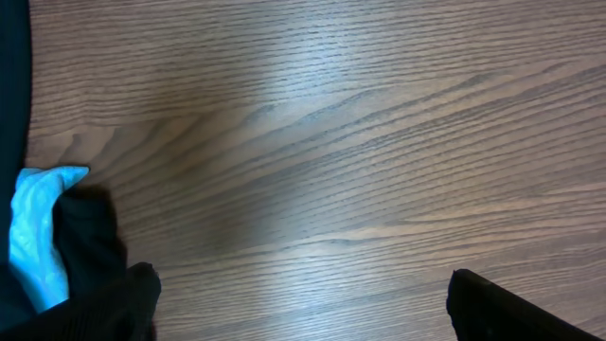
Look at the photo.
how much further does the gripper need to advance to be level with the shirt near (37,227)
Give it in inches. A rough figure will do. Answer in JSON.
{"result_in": 4}

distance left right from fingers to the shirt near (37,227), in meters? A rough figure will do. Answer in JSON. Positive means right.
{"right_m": -0.19}

